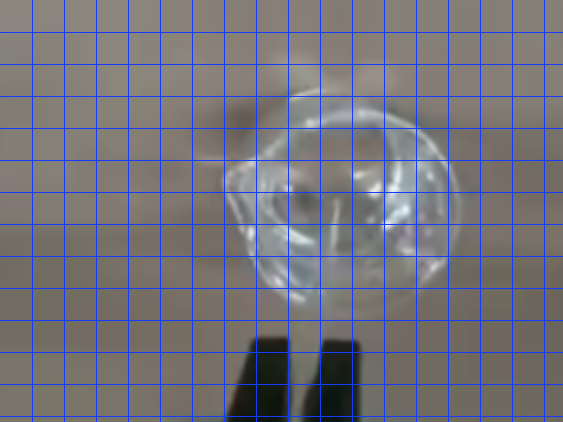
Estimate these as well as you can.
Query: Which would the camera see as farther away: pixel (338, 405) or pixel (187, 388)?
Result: pixel (187, 388)
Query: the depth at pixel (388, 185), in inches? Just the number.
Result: 11
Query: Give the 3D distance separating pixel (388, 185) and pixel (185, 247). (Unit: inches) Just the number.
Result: 3
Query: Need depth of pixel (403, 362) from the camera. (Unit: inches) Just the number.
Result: 13
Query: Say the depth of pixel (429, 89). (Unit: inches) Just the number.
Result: 11
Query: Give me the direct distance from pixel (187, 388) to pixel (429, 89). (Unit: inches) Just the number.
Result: 5
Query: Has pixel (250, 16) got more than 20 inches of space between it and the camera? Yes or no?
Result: no
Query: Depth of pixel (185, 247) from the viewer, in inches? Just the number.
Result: 12
